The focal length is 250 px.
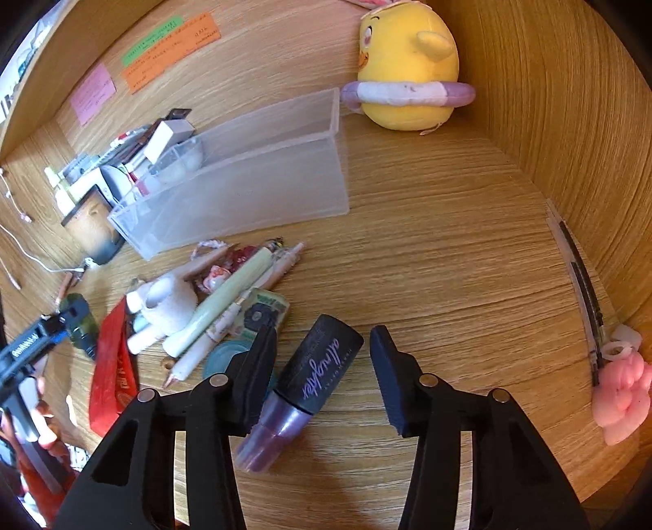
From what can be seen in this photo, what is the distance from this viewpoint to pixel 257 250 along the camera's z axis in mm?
196

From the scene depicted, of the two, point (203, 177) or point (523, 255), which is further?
point (203, 177)

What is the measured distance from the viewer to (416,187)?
199mm

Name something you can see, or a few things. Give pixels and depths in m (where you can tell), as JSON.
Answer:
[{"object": "clear bin", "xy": [245, 179]}, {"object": "purple tube", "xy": [314, 379], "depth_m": 0.096}, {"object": "yellow plush", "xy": [408, 69], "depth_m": 0.177}]

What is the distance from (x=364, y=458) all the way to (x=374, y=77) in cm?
31.2

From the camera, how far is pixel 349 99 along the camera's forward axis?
0.23 meters

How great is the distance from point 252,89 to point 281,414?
0.43 meters

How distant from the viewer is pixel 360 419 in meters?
0.11

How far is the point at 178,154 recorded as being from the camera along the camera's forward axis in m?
0.31

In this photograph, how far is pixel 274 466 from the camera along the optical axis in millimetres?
99

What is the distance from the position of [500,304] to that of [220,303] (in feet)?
0.59

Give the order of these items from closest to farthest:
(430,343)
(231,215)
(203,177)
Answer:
1. (430,343)
2. (203,177)
3. (231,215)

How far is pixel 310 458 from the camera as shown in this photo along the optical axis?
98mm

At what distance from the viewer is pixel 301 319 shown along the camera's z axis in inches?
5.96

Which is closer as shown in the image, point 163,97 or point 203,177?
point 203,177

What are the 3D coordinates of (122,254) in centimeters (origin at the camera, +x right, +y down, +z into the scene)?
(-31.5, -2.6, 30.7)

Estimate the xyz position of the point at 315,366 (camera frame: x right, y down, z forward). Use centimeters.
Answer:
(-0.3, 3.9, 9.8)

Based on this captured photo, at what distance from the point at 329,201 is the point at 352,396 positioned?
13.9 centimetres
